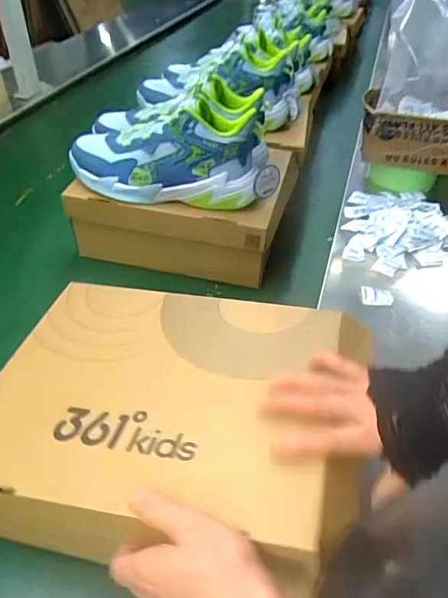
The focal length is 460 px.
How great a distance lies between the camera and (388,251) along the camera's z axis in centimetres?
76.7

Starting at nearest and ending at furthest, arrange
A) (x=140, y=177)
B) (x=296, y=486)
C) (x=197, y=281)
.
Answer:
(x=296, y=486) < (x=140, y=177) < (x=197, y=281)

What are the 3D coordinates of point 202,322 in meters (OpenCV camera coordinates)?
(-0.022, 0.024, 0.477)

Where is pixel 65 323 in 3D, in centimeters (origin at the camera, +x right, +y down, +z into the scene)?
(-17.0, 2.6, 49.6)

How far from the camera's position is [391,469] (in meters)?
0.342

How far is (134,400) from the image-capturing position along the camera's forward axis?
400 millimetres

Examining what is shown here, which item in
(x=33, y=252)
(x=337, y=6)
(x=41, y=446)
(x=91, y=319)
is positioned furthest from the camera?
(x=337, y=6)

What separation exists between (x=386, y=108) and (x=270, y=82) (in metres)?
0.232

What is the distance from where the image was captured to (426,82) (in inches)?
35.87

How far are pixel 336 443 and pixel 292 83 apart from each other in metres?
0.819

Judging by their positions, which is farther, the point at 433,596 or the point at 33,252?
the point at 33,252

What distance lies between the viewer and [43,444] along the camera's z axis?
37.6 cm

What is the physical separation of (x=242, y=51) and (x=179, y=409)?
2.389 feet

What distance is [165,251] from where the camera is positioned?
0.725 metres

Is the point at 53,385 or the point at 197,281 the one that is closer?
the point at 53,385

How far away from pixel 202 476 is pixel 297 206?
65.8cm

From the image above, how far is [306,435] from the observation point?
34.0 centimetres

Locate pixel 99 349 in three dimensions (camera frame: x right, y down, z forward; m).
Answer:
(-0.123, 0.050, 0.458)

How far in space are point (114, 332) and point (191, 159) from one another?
0.287m

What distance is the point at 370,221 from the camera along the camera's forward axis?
0.834 meters

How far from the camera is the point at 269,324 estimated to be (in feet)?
1.516

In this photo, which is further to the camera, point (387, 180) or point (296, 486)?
point (387, 180)

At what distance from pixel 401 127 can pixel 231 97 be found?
349mm
